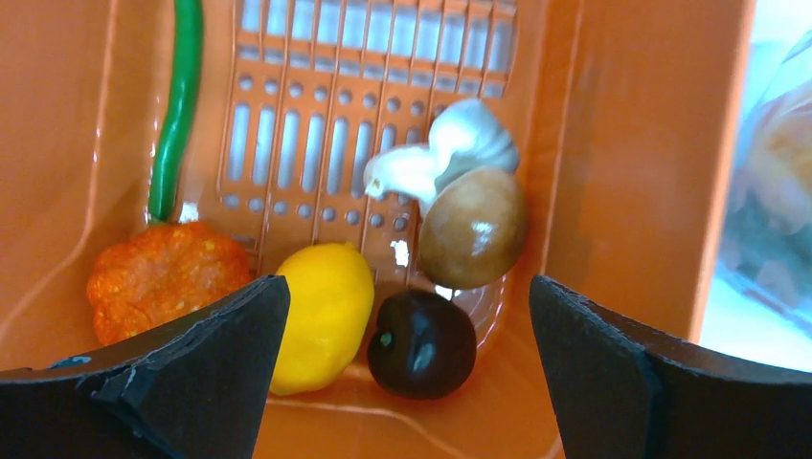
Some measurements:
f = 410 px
Operator: If the image is read out row by row starting from the top, is the yellow fruit near (x=326, y=272) reached after the long green pod?
Robot: Yes
Operator: On which side of the long green pod, right or left as the camera sees it, should a brace go so it doesn't tip when the gripper pulls it sideways?
Robot: Right
Operator: Suppose the long green pod gets nudged to the left in the picture; would it end up more centred?
Robot: No
